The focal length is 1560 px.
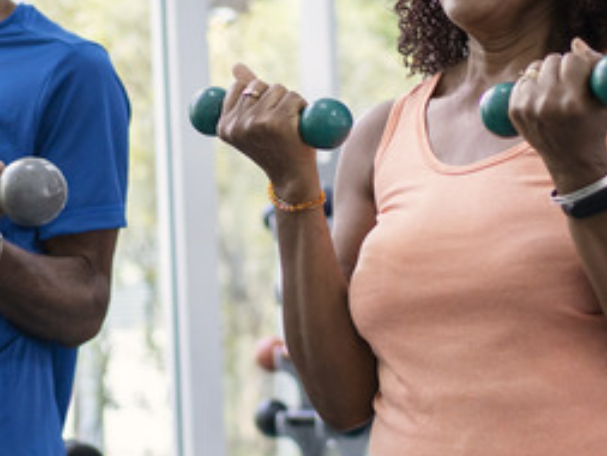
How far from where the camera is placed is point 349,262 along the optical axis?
4.11ft

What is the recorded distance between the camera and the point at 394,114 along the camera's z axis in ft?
4.15

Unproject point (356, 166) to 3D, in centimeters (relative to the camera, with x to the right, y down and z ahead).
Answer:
(4, -5, 128)

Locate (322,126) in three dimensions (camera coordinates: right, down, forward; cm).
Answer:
(1, -7, 110)

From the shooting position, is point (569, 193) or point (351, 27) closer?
point (569, 193)

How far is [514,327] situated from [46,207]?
13.9 inches

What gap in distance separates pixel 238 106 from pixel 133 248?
2314 mm

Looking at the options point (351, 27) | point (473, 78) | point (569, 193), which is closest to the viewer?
point (569, 193)

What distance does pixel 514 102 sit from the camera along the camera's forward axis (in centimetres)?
99

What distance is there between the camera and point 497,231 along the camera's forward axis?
1.11 m

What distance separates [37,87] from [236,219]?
223 centimetres

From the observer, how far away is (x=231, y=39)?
12.3ft

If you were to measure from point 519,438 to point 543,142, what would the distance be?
0.70 feet

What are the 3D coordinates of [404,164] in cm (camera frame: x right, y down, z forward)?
(8, -5, 120)

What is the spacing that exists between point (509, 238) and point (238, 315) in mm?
2578

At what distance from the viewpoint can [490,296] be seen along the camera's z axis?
43.2 inches

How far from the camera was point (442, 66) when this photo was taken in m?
1.33

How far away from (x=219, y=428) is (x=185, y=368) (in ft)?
0.53

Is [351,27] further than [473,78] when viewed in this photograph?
Yes

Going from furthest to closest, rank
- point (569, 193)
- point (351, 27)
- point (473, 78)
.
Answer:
point (351, 27), point (473, 78), point (569, 193)

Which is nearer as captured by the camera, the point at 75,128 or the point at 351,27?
the point at 75,128

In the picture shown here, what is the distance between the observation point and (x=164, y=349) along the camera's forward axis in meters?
3.49

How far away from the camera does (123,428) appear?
340 centimetres
